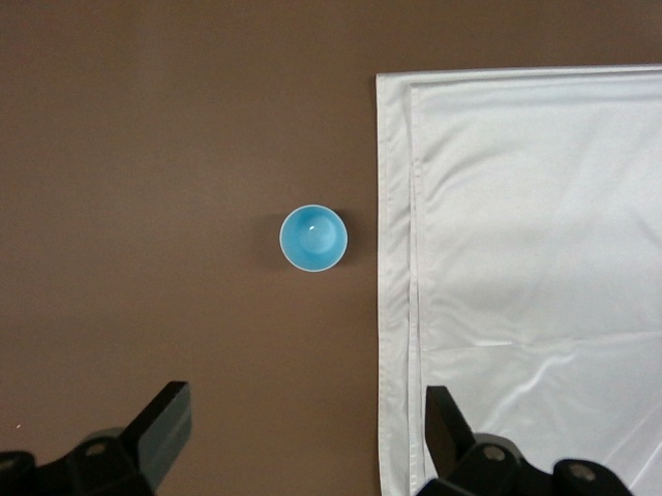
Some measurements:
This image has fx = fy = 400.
Need depth of the blue cup at pixel (313, 233) from the camera. Measure in cm. Answer in JSON.
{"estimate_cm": 53.3}
In the robot's wrist image, does the tool tip move up or down to aim at the blue cup at pixel (313, 233)? Answer in JSON.
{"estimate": "up"}
